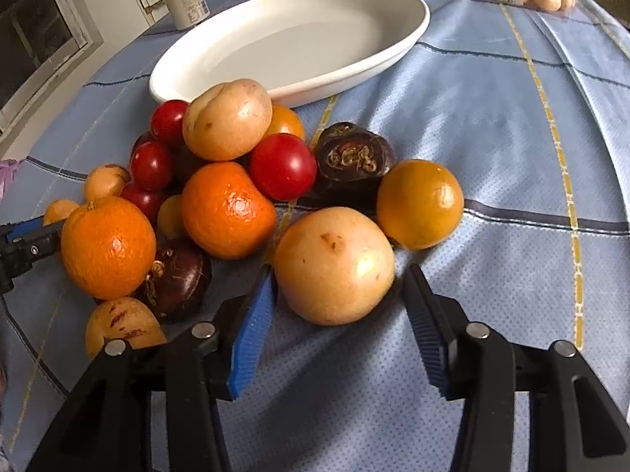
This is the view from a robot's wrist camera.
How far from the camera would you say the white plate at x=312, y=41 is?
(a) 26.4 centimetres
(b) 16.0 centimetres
(a)
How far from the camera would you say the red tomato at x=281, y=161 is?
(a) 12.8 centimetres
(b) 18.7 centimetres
(a)
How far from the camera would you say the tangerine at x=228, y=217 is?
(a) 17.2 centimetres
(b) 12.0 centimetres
(b)
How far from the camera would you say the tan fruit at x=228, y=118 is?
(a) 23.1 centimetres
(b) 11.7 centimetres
(b)
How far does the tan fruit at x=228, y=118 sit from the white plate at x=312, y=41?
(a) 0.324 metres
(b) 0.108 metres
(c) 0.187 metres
(c)
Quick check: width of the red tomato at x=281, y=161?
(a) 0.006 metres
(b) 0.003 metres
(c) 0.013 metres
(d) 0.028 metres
(d)
